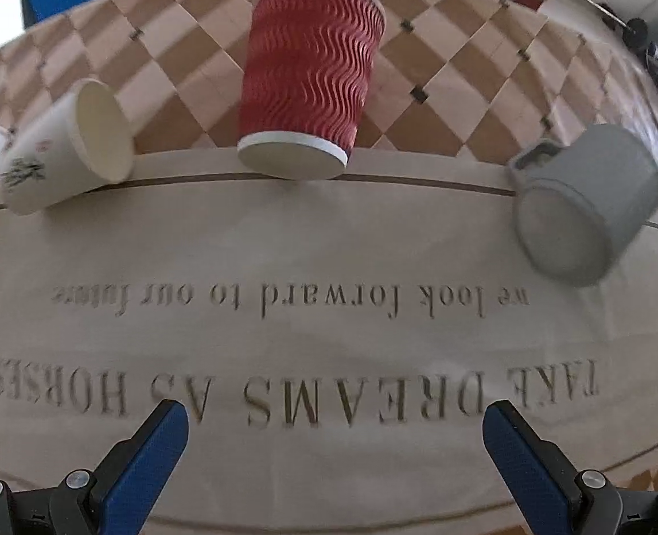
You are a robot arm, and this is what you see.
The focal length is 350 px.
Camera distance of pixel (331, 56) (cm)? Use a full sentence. Pixel (331, 56) is at a depth of 15.9 centimeters.
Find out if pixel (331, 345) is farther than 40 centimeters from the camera nope
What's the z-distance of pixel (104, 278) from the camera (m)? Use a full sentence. Relative to the camera, pixel (104, 278) sits at a depth of 0.196 meters.
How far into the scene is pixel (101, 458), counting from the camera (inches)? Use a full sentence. The distance from the camera to pixel (101, 458) is 6.8 inches.
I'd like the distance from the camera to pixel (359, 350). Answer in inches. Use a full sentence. Pixel (359, 350) has a depth from the camera of 7.9 inches.
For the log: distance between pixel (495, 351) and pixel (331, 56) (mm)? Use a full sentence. Measured in 3D, the distance from pixel (495, 351) to pixel (331, 56) is 199 millimeters.
